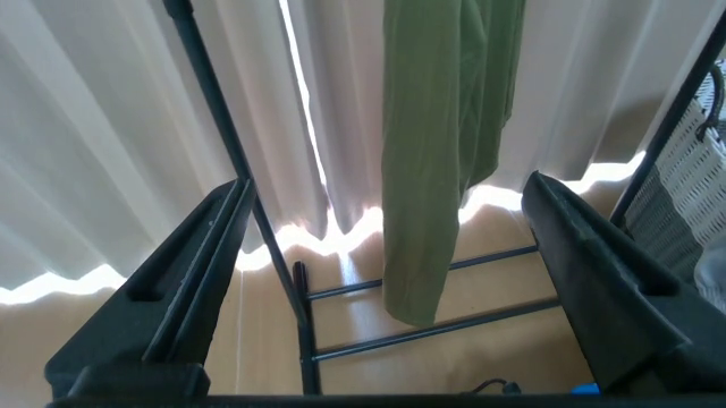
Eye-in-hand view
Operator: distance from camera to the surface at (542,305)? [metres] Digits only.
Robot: 0.927
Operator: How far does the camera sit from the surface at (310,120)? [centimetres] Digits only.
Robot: 80.4
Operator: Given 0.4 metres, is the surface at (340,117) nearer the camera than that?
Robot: No
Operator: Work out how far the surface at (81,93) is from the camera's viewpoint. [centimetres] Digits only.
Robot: 68.3
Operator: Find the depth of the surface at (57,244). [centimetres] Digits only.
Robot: 93.8
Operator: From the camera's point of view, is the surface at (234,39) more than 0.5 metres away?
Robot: Yes
